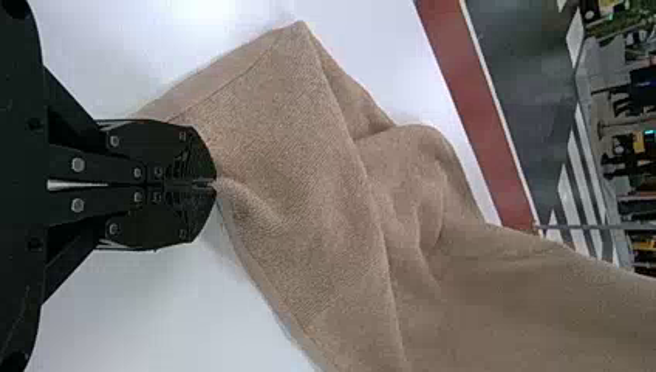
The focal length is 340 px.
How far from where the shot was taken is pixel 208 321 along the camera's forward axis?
8.06 inches

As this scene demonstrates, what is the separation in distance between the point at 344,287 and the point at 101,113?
0.191 meters

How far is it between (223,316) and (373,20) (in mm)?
315

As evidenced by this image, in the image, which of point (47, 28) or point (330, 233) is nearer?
point (47, 28)

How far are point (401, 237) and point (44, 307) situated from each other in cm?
24.8

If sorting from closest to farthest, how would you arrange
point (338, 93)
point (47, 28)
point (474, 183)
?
1. point (47, 28)
2. point (338, 93)
3. point (474, 183)

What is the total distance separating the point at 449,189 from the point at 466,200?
1.14 inches

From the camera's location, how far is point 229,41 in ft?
0.770

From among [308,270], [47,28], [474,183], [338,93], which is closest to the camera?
[47,28]

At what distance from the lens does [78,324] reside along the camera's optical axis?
0.533 ft

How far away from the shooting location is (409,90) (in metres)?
0.387

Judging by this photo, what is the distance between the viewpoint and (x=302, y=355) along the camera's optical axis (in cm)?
25.0

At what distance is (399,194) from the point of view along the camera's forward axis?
12.52 inches

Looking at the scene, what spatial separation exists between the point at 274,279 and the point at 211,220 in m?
0.059

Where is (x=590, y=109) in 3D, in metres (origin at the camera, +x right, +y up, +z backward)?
(4.479, 1.284, -5.666)

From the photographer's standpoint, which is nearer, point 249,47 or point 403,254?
point 249,47

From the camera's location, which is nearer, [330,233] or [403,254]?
[330,233]

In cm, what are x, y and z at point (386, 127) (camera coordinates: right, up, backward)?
(5.7, 5.6, -33.0)

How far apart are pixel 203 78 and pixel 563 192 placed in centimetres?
480.5

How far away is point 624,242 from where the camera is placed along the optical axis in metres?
6.217

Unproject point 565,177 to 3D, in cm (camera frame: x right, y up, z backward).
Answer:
(298.0, 8.8, -416.8)

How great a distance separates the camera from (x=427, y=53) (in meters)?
0.427

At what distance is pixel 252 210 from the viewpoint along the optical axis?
21.2 centimetres
